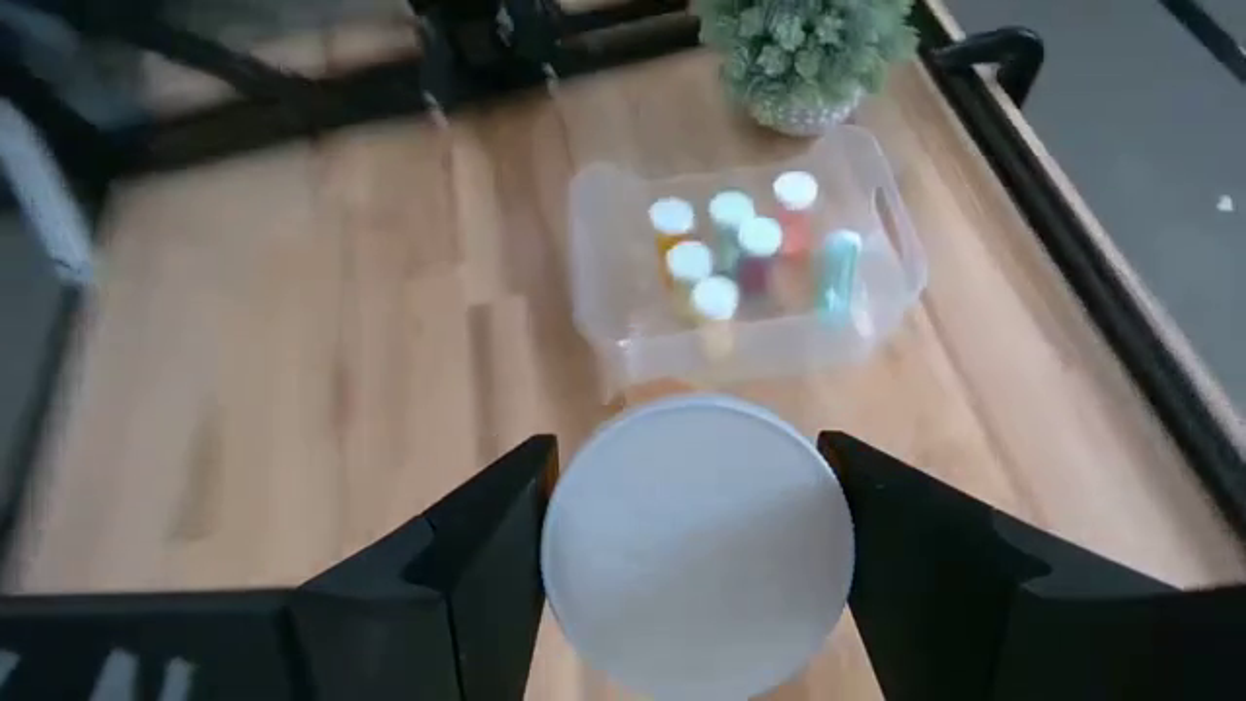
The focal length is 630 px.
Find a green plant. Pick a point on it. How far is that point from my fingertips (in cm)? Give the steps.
Where the fingertips would meet: at (698, 456), depth ≈ 10.9 cm
Green plant: at (810, 49), depth ≈ 40.9 cm
Forward = object depth − fingertip depth = 40.9 − 10.9 = 30.0 cm
Right of the fingertips ≈ 10.3 cm
Down from the fingertips ≈ -21.4 cm
Total distance = √(forward² + right² + down²) = √(30.0² + 10.3² + (-21.4)²) = 38.3 cm
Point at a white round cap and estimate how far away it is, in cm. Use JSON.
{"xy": [697, 534], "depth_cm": 9.1}
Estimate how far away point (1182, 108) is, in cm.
150.7
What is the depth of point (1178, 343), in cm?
37.5
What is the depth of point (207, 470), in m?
0.423
